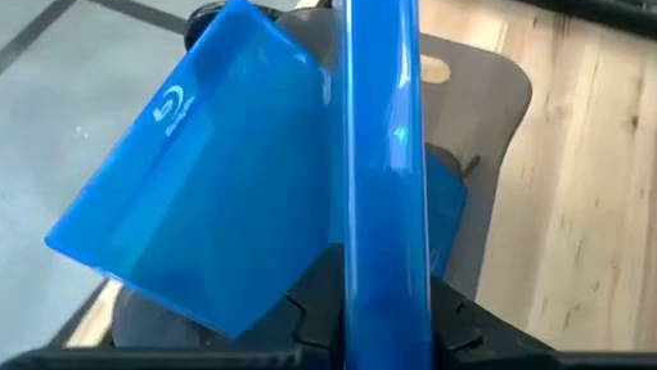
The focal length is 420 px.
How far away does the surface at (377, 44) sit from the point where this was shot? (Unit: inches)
3.0 in.
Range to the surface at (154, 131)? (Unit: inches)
6.0 in.
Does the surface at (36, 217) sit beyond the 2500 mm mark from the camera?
No.
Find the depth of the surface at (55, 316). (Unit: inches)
40.4 in.
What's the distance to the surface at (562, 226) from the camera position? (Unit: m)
0.255 m.
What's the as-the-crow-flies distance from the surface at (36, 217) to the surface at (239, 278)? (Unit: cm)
125.5 cm.
